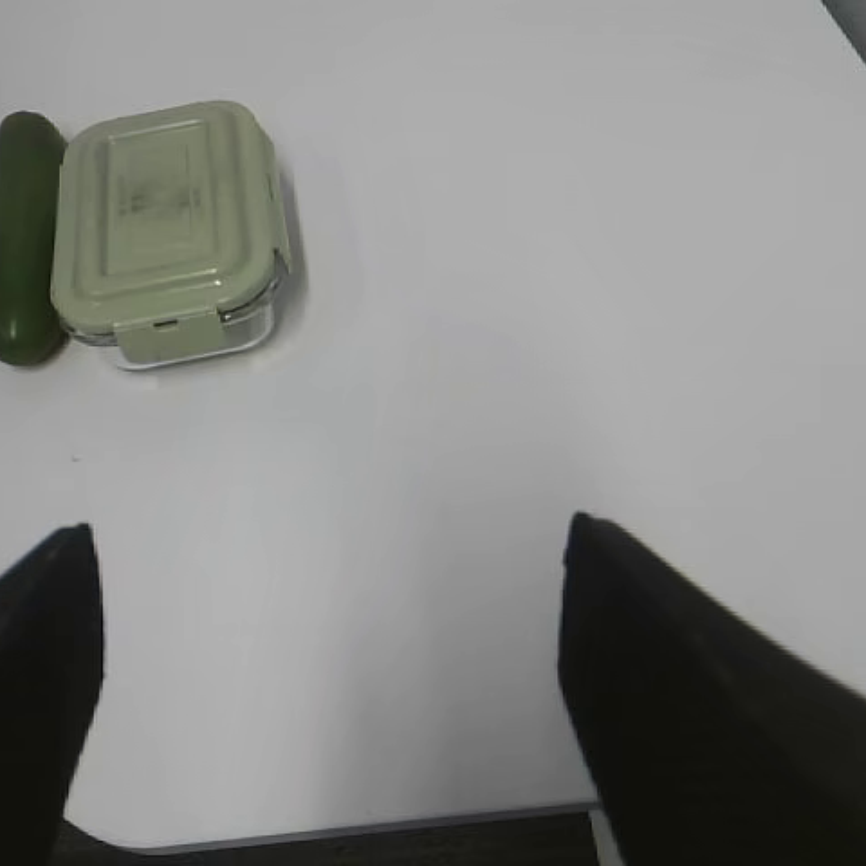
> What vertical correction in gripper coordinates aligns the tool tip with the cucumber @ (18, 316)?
62 mm down
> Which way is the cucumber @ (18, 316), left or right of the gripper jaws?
left
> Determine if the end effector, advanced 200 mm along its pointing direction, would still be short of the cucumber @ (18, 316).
yes
